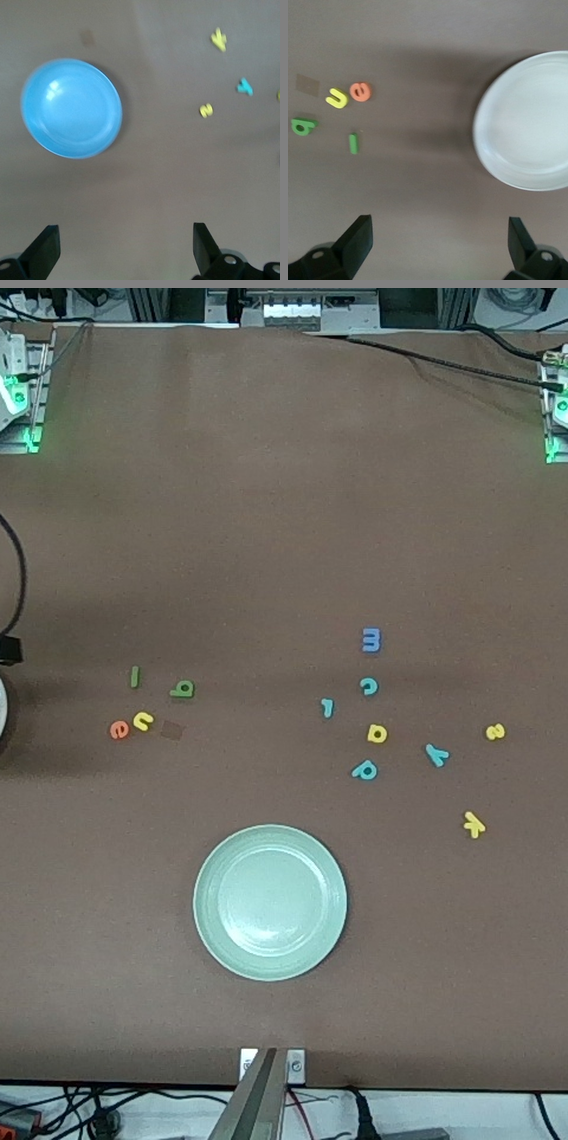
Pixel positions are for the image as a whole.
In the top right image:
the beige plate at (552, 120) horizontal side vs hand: right
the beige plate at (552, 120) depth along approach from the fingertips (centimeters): 16.3
